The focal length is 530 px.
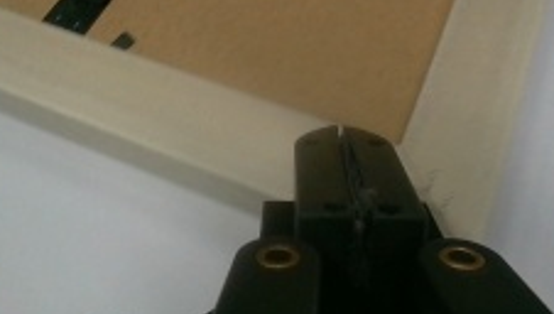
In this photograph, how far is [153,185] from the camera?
143 millimetres

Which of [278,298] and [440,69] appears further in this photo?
[440,69]

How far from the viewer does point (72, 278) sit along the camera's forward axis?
0.132 meters

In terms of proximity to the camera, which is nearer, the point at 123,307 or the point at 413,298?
the point at 413,298

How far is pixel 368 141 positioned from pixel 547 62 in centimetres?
8.7

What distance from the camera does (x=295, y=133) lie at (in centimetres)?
11.5

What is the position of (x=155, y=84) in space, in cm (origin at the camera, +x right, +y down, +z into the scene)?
(-3.1, -1.8, 13.5)

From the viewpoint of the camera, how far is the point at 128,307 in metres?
0.128

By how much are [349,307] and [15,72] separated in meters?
0.110

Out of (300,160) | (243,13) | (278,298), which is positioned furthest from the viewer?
(243,13)

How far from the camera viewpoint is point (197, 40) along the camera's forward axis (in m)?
0.148

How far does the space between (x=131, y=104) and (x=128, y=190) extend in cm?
2.4

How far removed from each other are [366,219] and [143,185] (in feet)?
0.269

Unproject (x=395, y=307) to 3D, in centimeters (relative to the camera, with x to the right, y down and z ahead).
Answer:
(1.8, 2.2, 7.9)

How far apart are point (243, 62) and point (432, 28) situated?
2.06 inches

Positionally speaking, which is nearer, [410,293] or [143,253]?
[410,293]

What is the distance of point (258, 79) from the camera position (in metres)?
0.141

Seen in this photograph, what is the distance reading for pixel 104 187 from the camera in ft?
0.470

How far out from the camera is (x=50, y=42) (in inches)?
5.68

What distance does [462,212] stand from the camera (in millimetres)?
109

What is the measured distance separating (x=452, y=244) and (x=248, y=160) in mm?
56

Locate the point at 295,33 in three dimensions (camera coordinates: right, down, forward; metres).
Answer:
(0.005, -0.034, 0.147)

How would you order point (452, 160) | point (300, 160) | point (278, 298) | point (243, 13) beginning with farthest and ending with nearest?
point (243, 13)
point (452, 160)
point (300, 160)
point (278, 298)
